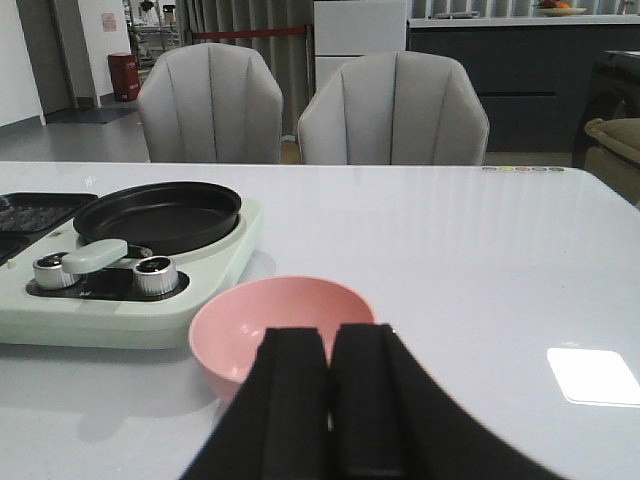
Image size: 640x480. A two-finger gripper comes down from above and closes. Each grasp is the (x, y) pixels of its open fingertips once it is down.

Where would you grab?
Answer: [[120, 288], [190, 275]]

